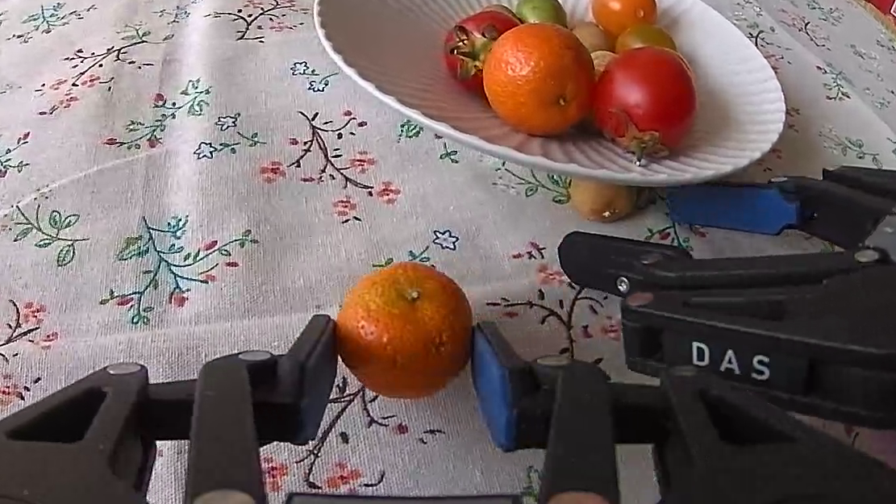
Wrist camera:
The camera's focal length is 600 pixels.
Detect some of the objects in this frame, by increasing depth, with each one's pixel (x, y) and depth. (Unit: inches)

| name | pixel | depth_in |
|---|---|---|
| red tomato | [644, 102] | 7.5 |
| red tomato | [467, 44] | 9.1 |
| green fruit | [638, 35] | 10.0 |

